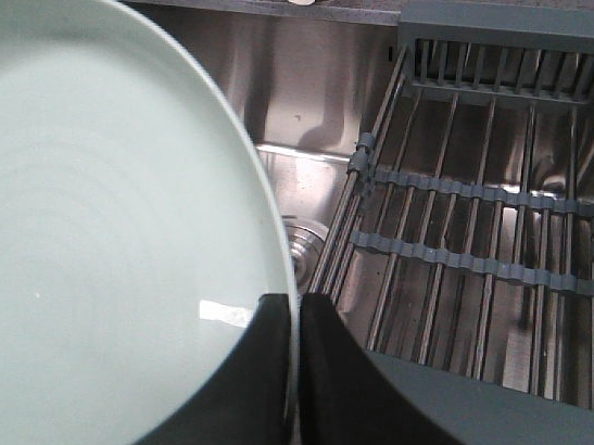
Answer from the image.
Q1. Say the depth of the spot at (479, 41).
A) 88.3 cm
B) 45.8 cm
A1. B

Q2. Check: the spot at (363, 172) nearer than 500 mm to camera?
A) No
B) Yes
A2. B

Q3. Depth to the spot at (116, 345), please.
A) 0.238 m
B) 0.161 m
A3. B

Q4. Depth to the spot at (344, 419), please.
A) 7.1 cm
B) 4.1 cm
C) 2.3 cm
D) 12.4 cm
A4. A

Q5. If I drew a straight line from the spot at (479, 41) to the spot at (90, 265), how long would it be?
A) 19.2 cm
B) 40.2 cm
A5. B

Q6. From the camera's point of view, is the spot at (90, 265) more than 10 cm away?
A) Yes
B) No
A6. A

